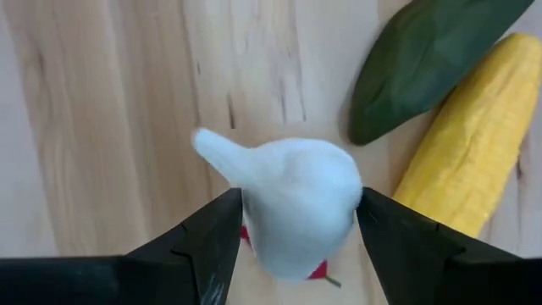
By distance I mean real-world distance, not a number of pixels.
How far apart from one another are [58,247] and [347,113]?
0.16 metres

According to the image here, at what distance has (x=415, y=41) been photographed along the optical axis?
0.12 metres

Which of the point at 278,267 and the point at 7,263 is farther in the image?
the point at 278,267

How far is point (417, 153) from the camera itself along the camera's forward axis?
5.52 inches

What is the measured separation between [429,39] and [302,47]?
0.06 metres

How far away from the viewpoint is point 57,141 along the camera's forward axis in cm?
13.0

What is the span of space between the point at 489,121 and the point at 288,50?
0.323 feet

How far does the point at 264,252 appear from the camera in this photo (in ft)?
0.35

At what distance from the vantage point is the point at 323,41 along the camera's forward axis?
0.460 ft

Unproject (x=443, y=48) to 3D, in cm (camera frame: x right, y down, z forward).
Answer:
(7.3, -4.6, 11.8)

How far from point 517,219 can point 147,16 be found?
0.23 metres

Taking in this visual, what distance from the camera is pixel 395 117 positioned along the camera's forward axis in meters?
0.12

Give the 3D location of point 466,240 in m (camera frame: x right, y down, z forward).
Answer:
(0.045, 0.020, 0.064)

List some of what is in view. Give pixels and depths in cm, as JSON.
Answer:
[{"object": "white garlic bulb", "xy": [296, 212], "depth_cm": 9.8}, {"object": "dark green vegetable", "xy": [423, 59], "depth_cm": 11.9}, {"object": "table", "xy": [102, 126], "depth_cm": 13.1}]

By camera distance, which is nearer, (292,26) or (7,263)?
(7,263)

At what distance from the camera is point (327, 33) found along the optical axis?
0.460 feet

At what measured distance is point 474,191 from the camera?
120 millimetres
